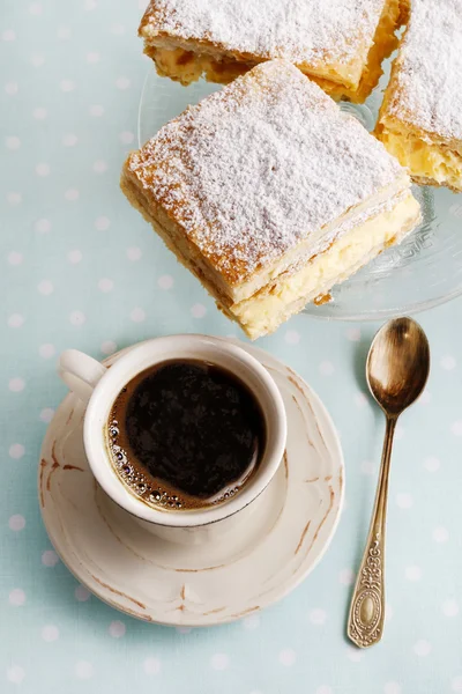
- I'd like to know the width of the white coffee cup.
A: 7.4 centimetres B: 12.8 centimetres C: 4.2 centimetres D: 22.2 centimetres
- A
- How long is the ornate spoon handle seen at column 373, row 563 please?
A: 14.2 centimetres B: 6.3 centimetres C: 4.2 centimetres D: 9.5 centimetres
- D
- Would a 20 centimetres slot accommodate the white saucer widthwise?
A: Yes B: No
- A
